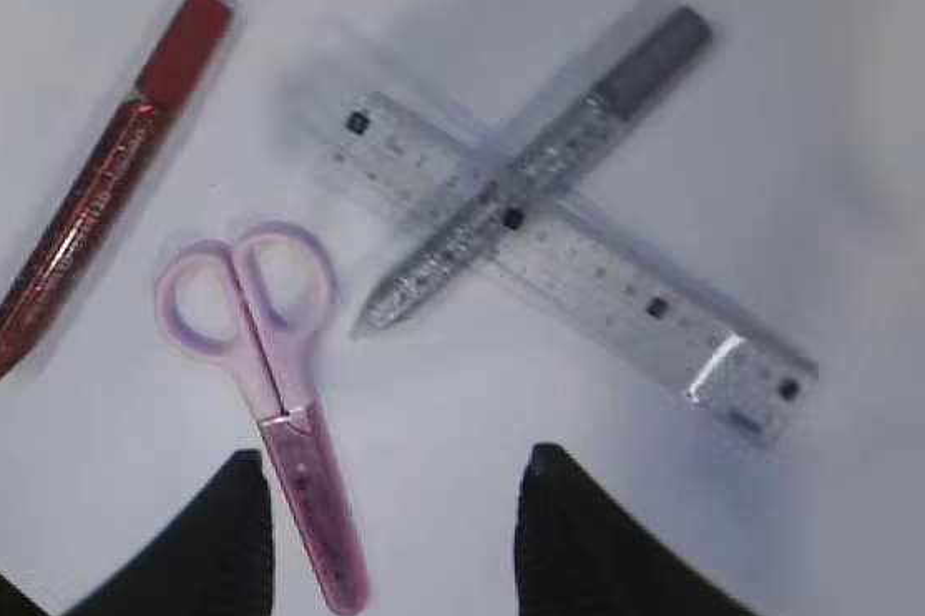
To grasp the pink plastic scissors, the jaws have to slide left.
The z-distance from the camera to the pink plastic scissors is 24.9cm.
